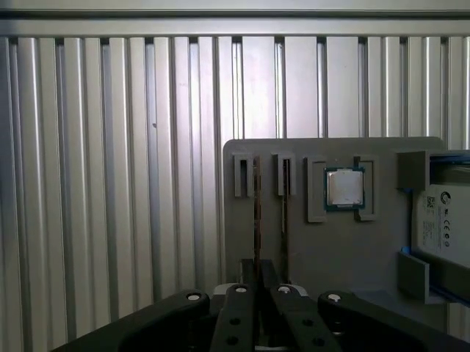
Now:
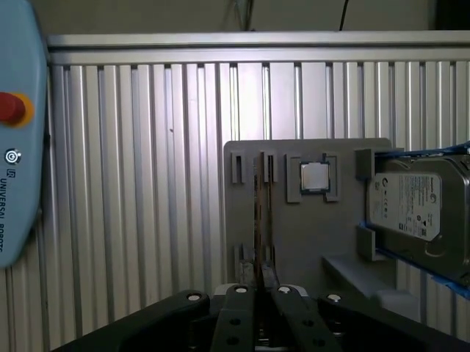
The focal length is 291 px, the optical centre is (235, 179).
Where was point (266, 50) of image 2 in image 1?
[280, 20]
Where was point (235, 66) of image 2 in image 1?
[239, 41]
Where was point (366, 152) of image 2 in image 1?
[415, 155]
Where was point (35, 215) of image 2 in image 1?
out of view
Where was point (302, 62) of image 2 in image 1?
[327, 37]
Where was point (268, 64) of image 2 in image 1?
[282, 39]
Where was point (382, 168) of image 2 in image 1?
[440, 178]
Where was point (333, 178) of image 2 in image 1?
[368, 190]
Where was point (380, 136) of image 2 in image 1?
[429, 135]
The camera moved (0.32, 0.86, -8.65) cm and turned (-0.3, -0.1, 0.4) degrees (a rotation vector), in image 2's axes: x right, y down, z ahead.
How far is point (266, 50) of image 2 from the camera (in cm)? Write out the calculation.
In image 1: (280, 20)
Lens distortion: small
Without the rotation = (280, 20) rotated by (0.3, 0.1, -0.4) degrees = (280, 18)
Parallax in y = 18 - 50 = -32 px
Pixels from centre = 18 - 179 = -161 px
Depth = (focal length · move down - pixels from centre · move ahead) / parallax = (291 · 0.86 - (-161) · (-8.65)) / (-32) = (250.26 - 1392.65) / (-32) = -1142.39 / (-32) = 35.7 cm
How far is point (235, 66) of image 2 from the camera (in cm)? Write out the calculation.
In image 1: (239, 41)
Lens distortion: small
Without the rotation = (239, 41) rotated by (0.3, 0.1, -0.4) degrees = (239, 39)
Parallax in y = 39 - 66 = -27 px
Pixels from centre = 39 - 179 = -140 px
Depth = (focal length · move down - pixels from centre · move ahead) / parallax = (291 · 0.86 - (-140) · (-8.65)) / (-27) = (250.26 - 1211) / (-27) = -960.74 / (-27) = 35.6 cm
